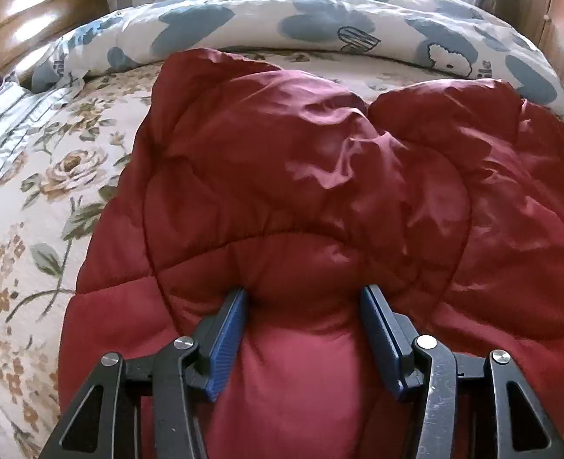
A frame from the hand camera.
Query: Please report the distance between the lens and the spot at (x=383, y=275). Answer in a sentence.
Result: The camera is separated from the spot at (x=383, y=275) by 108 mm.
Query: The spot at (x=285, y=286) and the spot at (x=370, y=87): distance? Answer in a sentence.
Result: The direct distance between the spot at (x=285, y=286) and the spot at (x=370, y=87) works out to 509 mm.
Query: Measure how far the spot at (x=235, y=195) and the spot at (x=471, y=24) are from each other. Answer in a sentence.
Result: The real-world distance between the spot at (x=235, y=195) and the spot at (x=471, y=24) is approximately 1133 mm.
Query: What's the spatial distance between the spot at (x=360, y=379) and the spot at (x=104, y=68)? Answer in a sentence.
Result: The distance of the spot at (x=360, y=379) from the spot at (x=104, y=68) is about 926 mm.
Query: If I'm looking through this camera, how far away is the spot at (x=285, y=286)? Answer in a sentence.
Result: Measured from the camera, the spot at (x=285, y=286) is 106 mm away.
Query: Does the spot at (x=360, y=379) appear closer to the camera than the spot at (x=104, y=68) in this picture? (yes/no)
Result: Yes.
